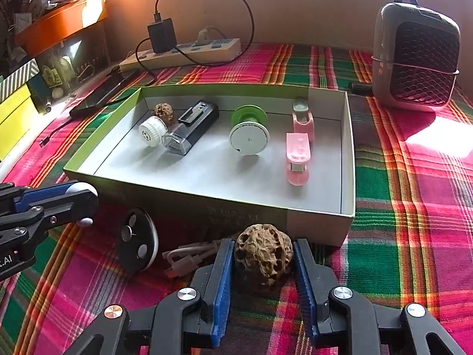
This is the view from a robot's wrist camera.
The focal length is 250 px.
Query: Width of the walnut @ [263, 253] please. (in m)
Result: 0.028 m.
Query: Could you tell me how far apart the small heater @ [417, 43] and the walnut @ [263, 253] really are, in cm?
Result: 26.3 cm.
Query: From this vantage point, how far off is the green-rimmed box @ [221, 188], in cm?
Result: 19.3 cm.
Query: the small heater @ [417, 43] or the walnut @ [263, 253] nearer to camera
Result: The walnut.
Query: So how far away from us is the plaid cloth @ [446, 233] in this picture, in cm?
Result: 14.9 cm.
